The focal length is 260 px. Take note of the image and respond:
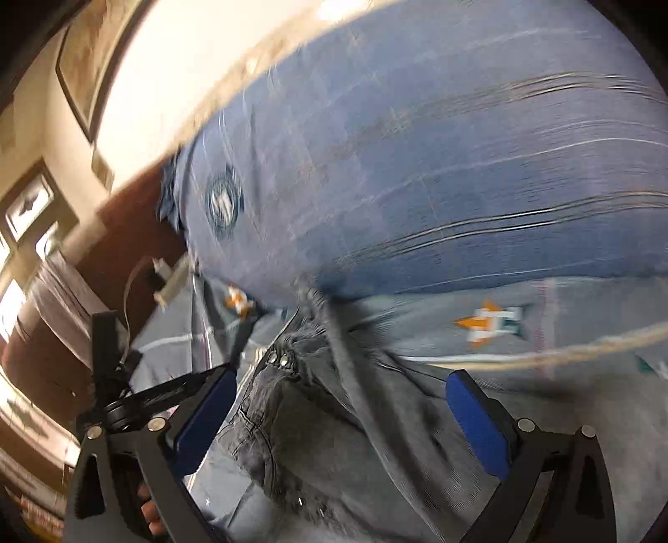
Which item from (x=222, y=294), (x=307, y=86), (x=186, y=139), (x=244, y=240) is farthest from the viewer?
(x=186, y=139)

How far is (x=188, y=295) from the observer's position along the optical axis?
54.9cm

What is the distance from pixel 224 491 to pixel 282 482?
0.12m

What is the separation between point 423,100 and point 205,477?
1.977 ft

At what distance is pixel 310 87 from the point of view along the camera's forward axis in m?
0.28

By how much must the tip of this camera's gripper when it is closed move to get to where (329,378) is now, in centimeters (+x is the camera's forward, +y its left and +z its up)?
(15.0, 1.1, -6.0)

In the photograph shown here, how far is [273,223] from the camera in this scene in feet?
1.39

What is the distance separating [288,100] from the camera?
12.01 inches

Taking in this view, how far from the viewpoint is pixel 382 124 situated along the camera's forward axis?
0.27 metres

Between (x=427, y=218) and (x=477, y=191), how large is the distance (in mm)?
75

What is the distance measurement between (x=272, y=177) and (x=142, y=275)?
48.9 cm

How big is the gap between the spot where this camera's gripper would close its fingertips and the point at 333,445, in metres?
0.15

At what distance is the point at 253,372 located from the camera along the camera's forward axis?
1.290 ft

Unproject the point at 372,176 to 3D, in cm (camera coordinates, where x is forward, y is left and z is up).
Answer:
(30.9, -4.5, 15.2)

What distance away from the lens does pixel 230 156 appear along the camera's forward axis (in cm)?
40.2

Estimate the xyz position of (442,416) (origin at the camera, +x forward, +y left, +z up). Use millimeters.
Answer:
(204, -96, -114)

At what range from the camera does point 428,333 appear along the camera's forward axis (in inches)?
11.83

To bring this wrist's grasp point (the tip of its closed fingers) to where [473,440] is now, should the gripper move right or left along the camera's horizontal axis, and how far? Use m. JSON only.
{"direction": "right", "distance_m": 0.050}

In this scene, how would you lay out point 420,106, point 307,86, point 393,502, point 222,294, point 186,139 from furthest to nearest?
point 186,139 > point 222,294 > point 307,86 > point 420,106 > point 393,502

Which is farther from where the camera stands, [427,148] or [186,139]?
[186,139]

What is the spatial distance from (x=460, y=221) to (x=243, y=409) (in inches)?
16.06

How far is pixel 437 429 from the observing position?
0.643 feet

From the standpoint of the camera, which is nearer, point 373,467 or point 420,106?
point 373,467

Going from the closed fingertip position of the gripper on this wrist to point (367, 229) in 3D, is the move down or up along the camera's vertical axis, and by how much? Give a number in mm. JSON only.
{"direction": "up", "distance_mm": 124}

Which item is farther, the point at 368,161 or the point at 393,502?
the point at 368,161

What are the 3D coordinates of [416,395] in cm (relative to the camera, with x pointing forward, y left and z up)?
(22.9, -7.6, -10.0)

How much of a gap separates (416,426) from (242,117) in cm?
51.5
